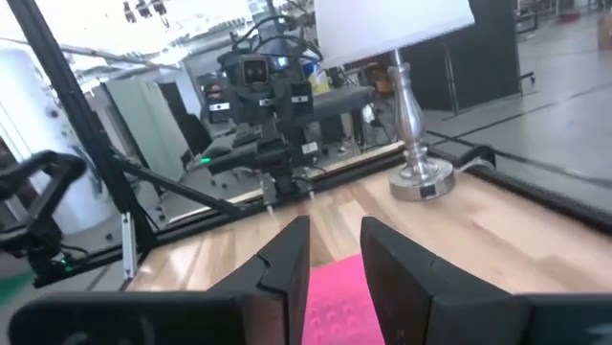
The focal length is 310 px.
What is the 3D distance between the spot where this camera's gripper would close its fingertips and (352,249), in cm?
41.5

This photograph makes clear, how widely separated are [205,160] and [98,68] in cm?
364.0

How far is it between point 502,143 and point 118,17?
4538 millimetres

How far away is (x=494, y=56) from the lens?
3797 millimetres

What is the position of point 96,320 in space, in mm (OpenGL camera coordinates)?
(-25, -17, -36)

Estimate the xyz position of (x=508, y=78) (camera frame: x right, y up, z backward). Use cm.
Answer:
(254.1, 122.2, -389.1)

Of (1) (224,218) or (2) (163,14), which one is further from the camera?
(2) (163,14)

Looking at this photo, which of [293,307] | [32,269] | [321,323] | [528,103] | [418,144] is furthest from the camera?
[528,103]

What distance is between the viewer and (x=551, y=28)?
469.0 centimetres

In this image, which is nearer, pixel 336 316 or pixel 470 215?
pixel 336 316

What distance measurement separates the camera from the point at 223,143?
134.8 centimetres

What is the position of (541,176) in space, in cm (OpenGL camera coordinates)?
(164.5, -1.2, -215.9)

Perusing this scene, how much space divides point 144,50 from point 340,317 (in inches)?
179.17

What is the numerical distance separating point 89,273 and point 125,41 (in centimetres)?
407.1

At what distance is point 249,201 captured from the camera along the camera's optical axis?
2.656 feet

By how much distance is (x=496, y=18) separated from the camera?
143.93 inches

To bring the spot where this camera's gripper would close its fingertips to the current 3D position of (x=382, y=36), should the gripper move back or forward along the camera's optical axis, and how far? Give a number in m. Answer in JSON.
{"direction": "forward", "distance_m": 0.338}

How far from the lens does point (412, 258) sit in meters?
0.073

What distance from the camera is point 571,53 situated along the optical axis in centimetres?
453.8

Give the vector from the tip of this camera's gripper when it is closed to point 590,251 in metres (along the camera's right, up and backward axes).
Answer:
(0.321, -0.071, -0.251)

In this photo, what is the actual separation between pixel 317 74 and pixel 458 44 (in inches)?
119.88

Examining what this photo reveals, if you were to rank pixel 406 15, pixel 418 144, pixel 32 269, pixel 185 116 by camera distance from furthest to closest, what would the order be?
pixel 185 116
pixel 32 269
pixel 418 144
pixel 406 15

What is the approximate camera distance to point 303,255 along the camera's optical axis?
3.11 inches

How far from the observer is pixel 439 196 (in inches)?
22.82

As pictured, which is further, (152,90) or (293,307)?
(152,90)

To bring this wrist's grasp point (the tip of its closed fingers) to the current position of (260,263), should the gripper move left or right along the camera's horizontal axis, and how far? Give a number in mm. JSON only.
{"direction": "left", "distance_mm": 21}

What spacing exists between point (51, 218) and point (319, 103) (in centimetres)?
93.1
